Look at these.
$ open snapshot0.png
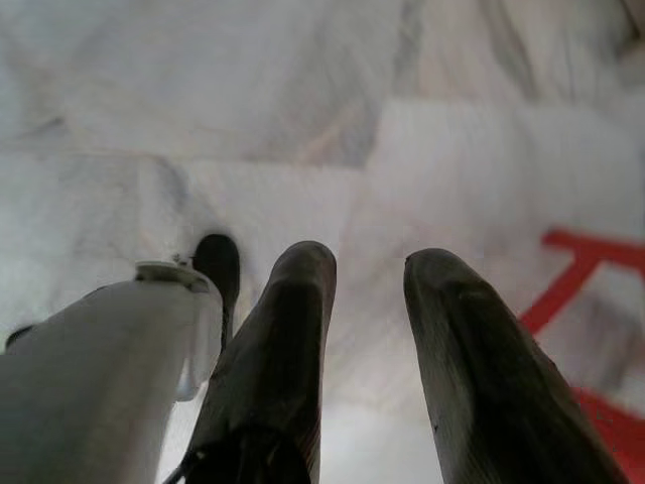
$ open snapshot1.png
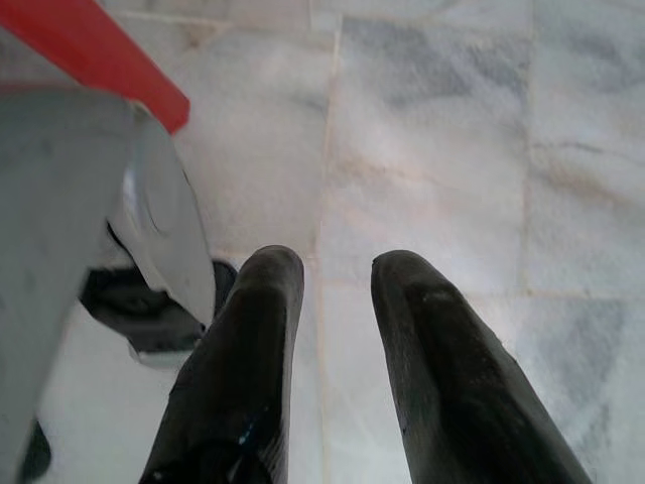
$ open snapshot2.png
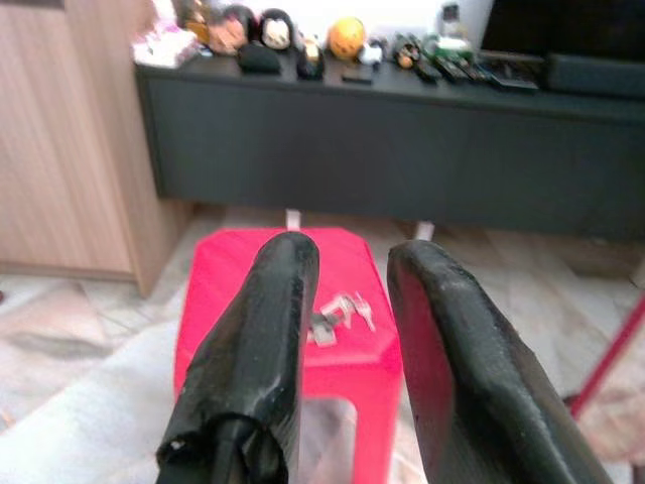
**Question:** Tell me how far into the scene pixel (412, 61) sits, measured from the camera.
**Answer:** 1.120 m

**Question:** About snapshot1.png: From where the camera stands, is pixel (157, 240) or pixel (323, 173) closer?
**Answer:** pixel (157, 240)

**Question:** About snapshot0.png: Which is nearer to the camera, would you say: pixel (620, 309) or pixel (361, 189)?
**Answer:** pixel (361, 189)

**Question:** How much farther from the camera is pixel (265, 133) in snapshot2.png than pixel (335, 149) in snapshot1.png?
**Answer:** 0.426 m

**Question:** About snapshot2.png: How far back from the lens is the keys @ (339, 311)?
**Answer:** 0.514 m

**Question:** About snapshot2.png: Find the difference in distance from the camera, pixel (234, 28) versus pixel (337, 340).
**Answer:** 0.582 m

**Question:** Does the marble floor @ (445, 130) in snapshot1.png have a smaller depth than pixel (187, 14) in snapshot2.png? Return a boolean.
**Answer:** true

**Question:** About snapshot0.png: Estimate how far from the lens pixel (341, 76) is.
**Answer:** 0.645 m

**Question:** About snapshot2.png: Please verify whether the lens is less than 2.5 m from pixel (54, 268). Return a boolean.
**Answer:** true

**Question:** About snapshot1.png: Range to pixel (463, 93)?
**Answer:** 0.573 m

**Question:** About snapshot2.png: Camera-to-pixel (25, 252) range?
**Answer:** 1.023 m

